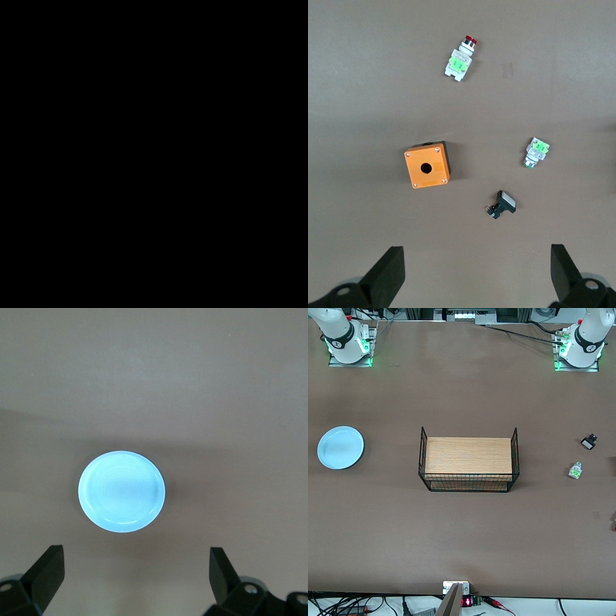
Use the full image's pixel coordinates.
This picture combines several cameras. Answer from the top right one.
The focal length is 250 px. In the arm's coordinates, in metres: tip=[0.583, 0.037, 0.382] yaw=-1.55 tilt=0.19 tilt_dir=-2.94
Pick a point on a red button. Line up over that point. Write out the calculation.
Red button: pixel (459, 59)
Where the gripper would land: (483, 136)
Gap right in the image: about -0.043 m
Gap up in the image: about 0.155 m
Image right, in the arm's axes = (cos(yaw), sin(yaw)) = (cos(-1.55), sin(-1.55)) = (0.021, -1.000)
Image up, in the arm's axes = (-sin(yaw), cos(yaw)) = (1.000, 0.021)
Move = gap right * image right + gap up * image up = -0.043 * (0.021, -1.000) + 0.155 * (1.000, 0.021) = (0.154, 0.046) m
Target = tip + move = (0.583, 0.037) + (0.154, 0.046) = (0.737, 0.083) m
Length of the move = sqrt(0.154^2 + 0.046^2) = 0.161 m
Lined up before the move (within 0.02 m)? 0.161 >= 0.02, so no
